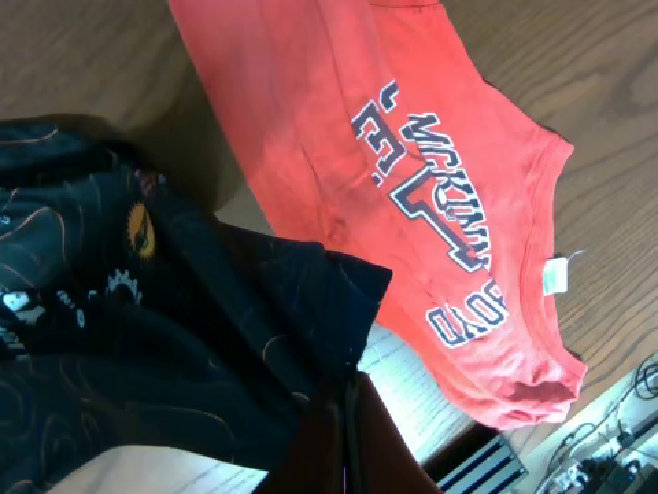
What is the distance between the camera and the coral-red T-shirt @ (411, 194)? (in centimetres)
36.0

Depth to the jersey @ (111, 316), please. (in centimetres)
31.4

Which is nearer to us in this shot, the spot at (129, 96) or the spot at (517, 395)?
spot at (129, 96)

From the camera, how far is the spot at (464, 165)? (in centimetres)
36.6

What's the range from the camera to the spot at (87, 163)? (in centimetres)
31.9

